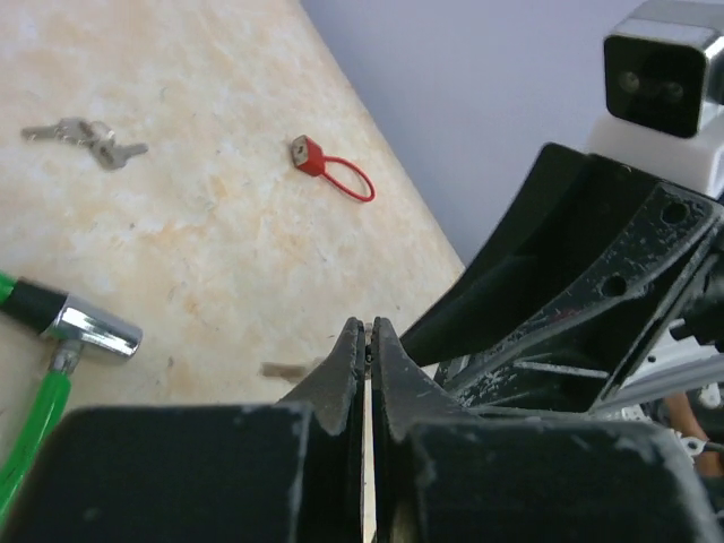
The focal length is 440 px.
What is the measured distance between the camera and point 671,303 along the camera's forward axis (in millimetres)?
176

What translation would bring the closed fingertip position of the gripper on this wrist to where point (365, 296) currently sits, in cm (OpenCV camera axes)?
(-0.3, 0.6, 30.6)

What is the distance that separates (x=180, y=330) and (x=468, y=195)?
1.933 ft

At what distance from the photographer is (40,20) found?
28.3cm

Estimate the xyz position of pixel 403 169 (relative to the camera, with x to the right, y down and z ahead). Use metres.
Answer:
(0.058, -0.170, 0.729)

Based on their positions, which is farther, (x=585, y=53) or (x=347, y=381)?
(x=585, y=53)

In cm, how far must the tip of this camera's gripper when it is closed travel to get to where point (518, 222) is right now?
8.9

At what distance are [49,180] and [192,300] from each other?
4.03 inches

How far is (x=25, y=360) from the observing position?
196mm

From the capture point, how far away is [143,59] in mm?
345

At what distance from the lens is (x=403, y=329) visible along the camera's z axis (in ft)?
1.596

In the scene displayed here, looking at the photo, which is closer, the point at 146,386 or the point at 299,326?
the point at 146,386

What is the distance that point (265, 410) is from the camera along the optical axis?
0.114ft

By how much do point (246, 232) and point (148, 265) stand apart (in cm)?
9.5

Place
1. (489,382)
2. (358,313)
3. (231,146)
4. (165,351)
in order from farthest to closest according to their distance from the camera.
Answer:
(358,313)
(231,146)
(165,351)
(489,382)

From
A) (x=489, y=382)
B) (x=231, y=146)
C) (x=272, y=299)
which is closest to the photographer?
(x=489, y=382)

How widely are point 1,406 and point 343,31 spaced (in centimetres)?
71.9

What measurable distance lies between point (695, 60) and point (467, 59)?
23.15 inches

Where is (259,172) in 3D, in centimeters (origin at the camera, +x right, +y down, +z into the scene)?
(-9.9, -9.1, 40.3)

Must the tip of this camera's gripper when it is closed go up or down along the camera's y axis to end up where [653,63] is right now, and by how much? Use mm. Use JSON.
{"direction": "up", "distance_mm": 98}

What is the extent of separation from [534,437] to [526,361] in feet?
0.481

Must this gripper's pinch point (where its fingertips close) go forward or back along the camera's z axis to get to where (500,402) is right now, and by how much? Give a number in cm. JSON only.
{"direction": "forward", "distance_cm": 2.8}

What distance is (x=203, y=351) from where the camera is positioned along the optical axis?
10.72 inches

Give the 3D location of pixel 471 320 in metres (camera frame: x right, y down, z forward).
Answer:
(0.044, 0.021, 0.190)

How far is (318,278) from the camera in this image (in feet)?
1.321

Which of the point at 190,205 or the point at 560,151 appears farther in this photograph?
the point at 190,205

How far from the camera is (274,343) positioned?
32.3 centimetres
